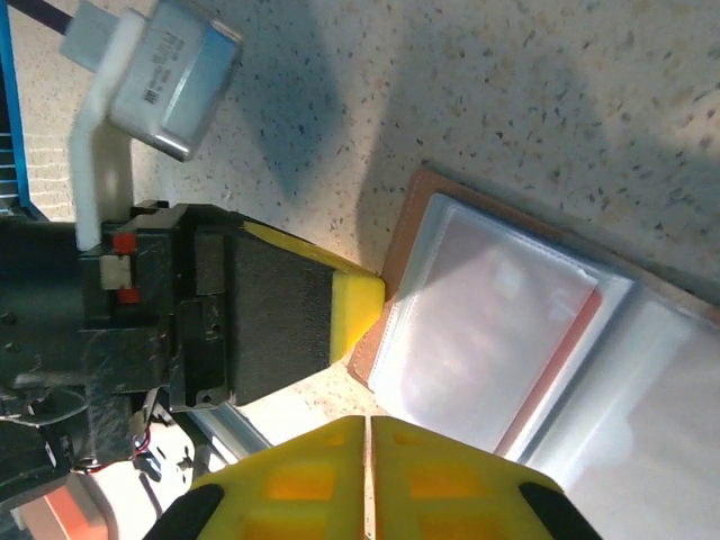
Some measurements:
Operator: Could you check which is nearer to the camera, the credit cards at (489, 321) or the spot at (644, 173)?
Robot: the spot at (644, 173)
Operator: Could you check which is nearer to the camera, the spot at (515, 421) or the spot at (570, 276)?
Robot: the spot at (570, 276)
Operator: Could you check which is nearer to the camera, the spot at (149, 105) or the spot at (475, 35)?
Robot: the spot at (149, 105)
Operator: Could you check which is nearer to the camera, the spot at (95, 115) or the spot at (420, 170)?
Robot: the spot at (95, 115)
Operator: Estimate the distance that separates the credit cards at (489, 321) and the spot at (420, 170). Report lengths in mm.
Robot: 63 mm
